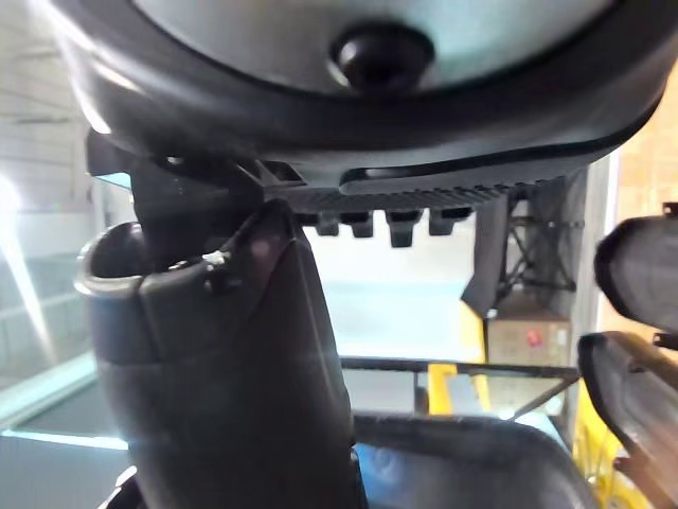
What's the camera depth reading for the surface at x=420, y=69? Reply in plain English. Around 4.7 cm.
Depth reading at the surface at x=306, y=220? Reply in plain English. About 10.2 cm.
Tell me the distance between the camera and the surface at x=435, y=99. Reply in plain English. Roughly 5.1 cm.
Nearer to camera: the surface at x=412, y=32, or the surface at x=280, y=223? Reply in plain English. The surface at x=412, y=32 is nearer.
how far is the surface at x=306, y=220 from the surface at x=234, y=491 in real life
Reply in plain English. Somewhere around 7.1 cm.
